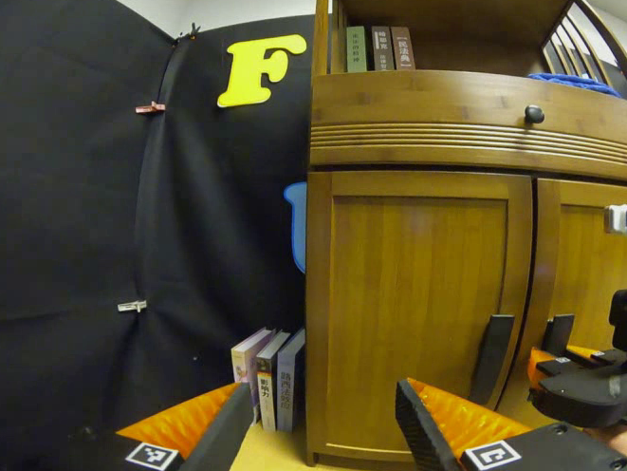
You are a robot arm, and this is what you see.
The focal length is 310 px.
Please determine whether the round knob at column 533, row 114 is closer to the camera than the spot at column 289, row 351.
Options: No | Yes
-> Yes
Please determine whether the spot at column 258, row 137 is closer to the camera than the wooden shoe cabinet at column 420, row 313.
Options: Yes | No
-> No
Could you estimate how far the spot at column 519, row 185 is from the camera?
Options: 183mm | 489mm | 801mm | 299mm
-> 299mm
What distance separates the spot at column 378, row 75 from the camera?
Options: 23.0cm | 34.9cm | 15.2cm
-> 34.9cm
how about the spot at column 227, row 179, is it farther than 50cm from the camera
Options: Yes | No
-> Yes
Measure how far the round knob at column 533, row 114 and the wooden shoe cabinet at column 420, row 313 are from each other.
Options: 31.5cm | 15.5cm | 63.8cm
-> 31.5cm
